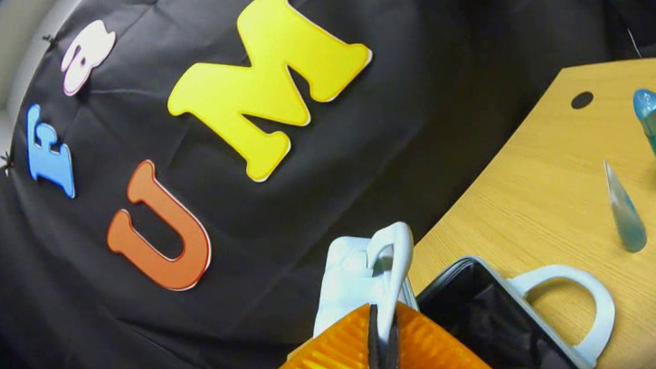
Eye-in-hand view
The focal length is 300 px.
Q1. Give the depth of the surface at (x=495, y=237) relative to the camera.
Options: 40.2 cm | 82.4 cm
A1. 40.2 cm

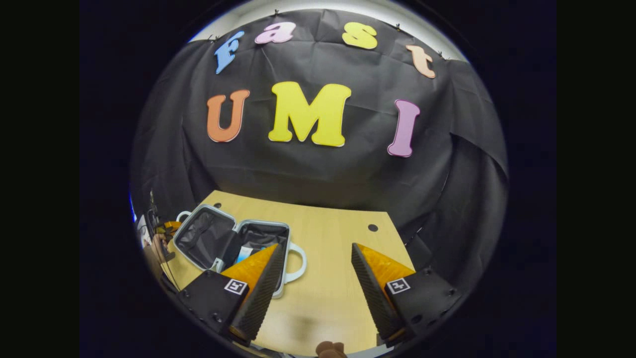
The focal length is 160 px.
Q2. Give the depth of the surface at (x=250, y=95) relative to the camera.
Options: 22.6 cm | 37.7 cm | 62.9 cm
A2. 62.9 cm

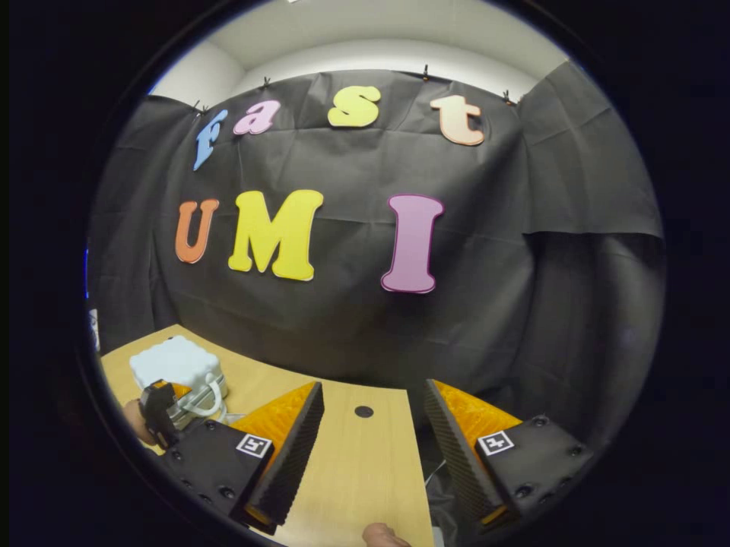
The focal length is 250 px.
Q3. Give the depth of the surface at (x=427, y=298) relative to the camera.
Options: 31.7 cm | 69.6 cm
A3. 69.6 cm

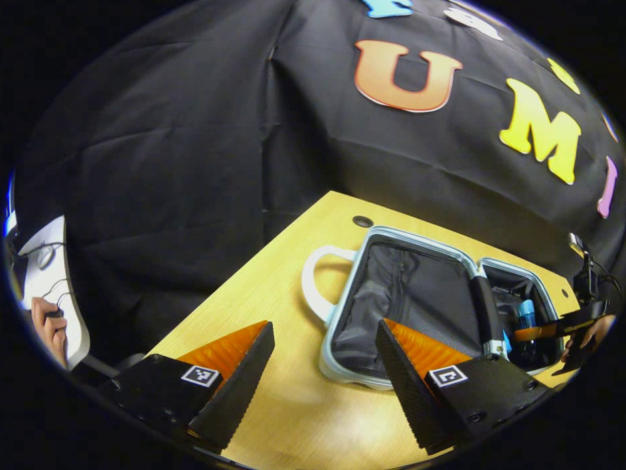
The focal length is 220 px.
Q4. Give the depth of the suitcase at pixel (x=411, y=296) relative to the camera.
Options: 43.8 cm | 76.2 cm | 25.2 cm | 132.6 cm
A4. 25.2 cm

